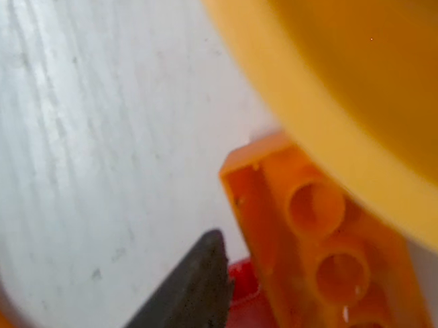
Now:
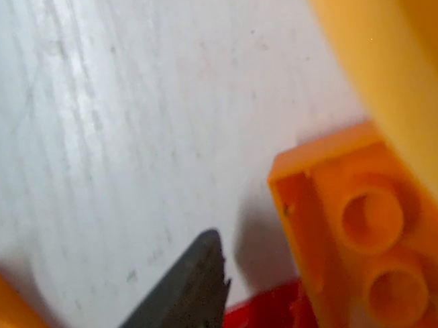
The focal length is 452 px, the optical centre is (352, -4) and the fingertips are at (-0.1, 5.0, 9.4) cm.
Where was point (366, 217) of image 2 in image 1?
[312, 204]
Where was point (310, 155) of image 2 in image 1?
[259, 150]
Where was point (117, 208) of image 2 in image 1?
[80, 211]
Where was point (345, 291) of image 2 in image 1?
[294, 274]
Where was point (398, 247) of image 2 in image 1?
[342, 231]
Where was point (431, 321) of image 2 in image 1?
[375, 300]
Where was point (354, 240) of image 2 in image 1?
[301, 226]
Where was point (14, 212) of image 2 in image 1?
out of view
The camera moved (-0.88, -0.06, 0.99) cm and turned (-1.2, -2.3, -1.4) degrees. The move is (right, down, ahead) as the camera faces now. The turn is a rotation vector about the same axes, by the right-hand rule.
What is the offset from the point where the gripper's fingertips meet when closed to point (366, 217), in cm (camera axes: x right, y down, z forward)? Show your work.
Same point in image 1: (312, 204)
Lens distortion: small
With the camera's turn undone = (312, 204) rotated by (1.2, 2.3, 1.4) degrees = (326, 191)
Parallax in x = 326 − 366 = -40 px
Pixels from centre = 326 − 352 = -26 px
Depth = (focal length × move right − pixels from centre × move ahead) / parallax = (452 × (-0.88) − (-26) × 0.99) / (-40) = (-397.76 − (-25.74)) / (-40) = -372.02 / (-40) = 9.3 cm
Right of the camera ≈ 0.3 cm
Down from the camera ≈ 4.3 cm
Offset = (right, down, depth) − fingertips = (0.3, 4.3, 9.3) − (-0.1, 5.0, 9.4) = (0.4, -0.7, -0.1) cm
Between the fingers? yes
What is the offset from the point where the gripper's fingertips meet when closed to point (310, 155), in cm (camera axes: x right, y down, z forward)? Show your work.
Same point in image 1: (259, 150)
Lens distortion: small
With the camera's turn undone = (259, 150) rotated by (1.2, 2.3, 1.4) degrees = (275, 136)
Parallax in x = 275 − 310 = -35 px
Pixels from centre = 275 − 352 = -77 px
Depth = (focal length × move right − pixels from centre × move ahead) / parallax = (452 × (-0.88) − (-77) × 0.99) / (-35) = (-397.76 − (-76.23)) / (-35) = -321.53 / (-35) = 9.2 cm
Right of the camera ≈ -0.9 cm
Down from the camera ≈ 3.0 cm
Offset = (right, down, depth) − fingertips = (-0.9, 3.0, 9.2) − (-0.1, 5.0, 9.4) = (-0.8, -2.0, -0.2) cm
Between the fingers? no
